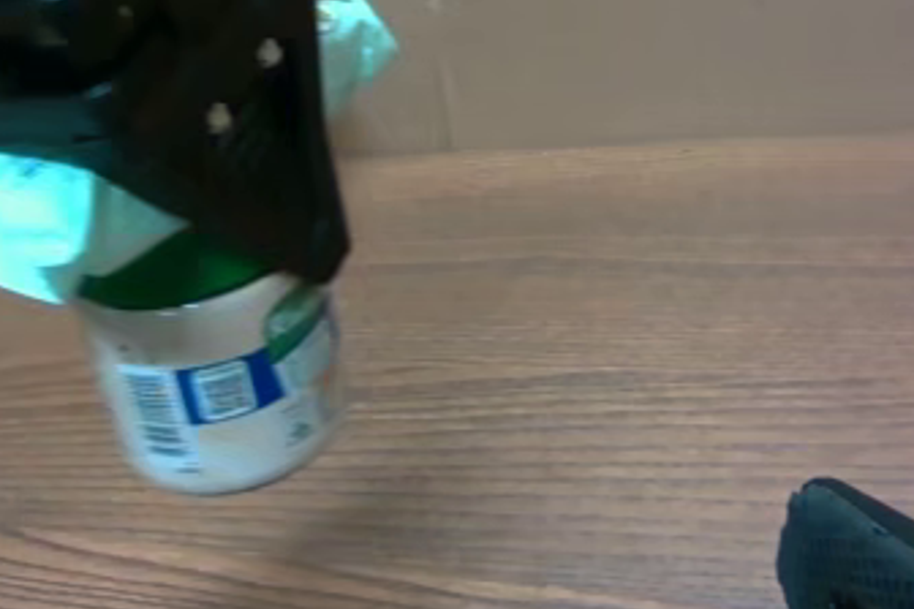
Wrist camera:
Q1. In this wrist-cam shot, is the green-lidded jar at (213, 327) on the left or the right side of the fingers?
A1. Left

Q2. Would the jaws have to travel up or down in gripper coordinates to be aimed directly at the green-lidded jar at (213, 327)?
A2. Down

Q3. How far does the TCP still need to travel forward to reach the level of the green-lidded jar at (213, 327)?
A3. Roughly 3.9 inches

